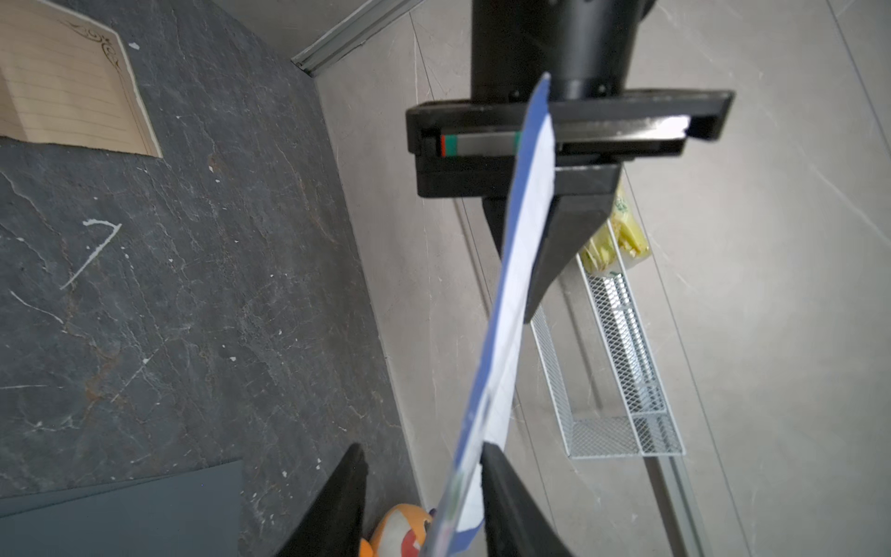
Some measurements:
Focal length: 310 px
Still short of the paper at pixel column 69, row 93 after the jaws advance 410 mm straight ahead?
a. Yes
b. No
b
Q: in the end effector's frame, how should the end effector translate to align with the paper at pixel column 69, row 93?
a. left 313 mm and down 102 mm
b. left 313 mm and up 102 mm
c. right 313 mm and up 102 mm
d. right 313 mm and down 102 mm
b
